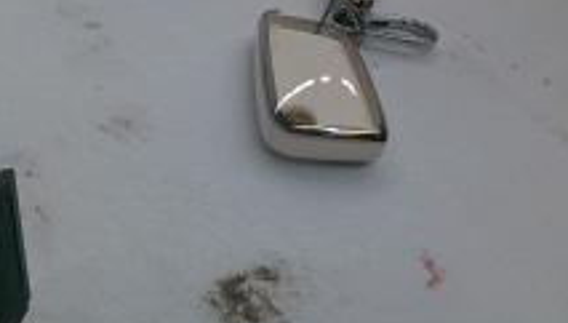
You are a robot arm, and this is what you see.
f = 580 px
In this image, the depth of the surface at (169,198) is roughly 17.3 cm.
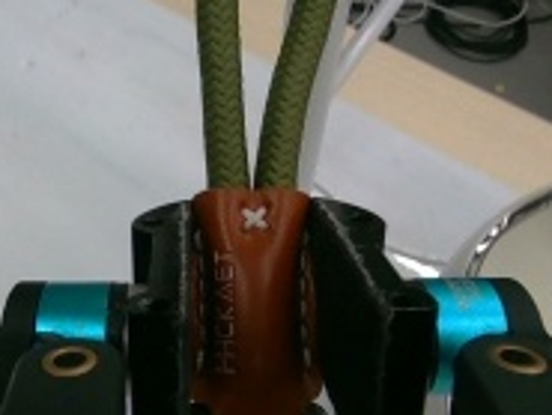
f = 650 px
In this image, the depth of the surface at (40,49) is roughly 38.0 cm.
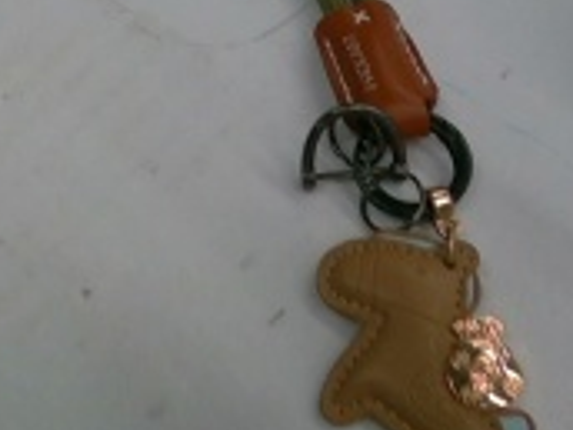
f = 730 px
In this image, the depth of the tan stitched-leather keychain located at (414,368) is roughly 15.1 cm.
